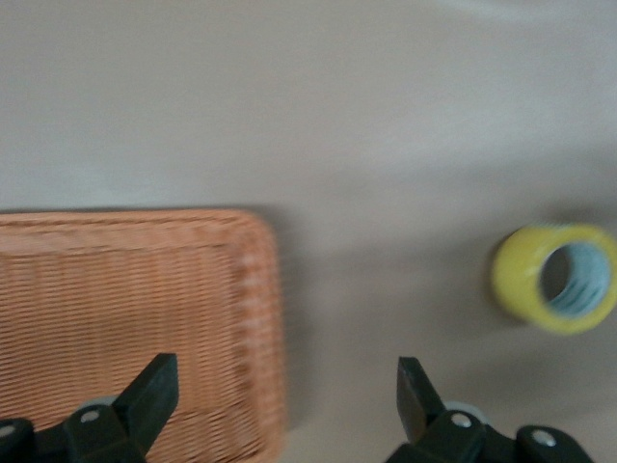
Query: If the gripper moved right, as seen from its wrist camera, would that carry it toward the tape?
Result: Yes.
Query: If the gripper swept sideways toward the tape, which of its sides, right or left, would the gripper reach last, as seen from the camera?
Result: Right.
